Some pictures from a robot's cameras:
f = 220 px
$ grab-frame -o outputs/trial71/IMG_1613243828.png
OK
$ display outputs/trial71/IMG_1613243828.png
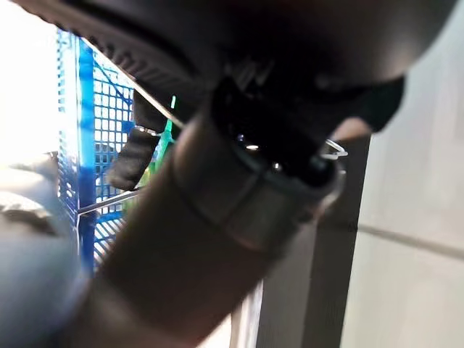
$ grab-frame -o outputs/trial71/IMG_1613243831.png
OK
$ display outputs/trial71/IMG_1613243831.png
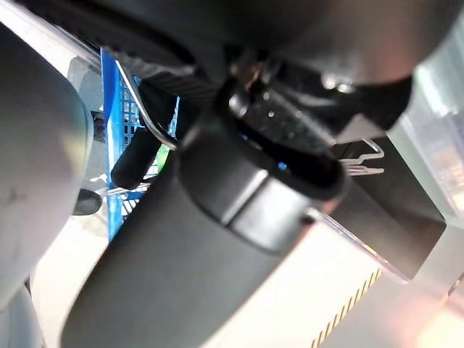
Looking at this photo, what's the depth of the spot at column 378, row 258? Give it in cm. 88.2 centimetres
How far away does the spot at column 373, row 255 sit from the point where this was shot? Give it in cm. 86.6 centimetres
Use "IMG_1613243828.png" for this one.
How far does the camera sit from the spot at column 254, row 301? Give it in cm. 53.2 centimetres
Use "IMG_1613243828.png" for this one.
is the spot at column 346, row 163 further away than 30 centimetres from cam Yes
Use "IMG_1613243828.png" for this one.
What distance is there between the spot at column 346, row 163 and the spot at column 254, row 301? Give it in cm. 43.5 centimetres
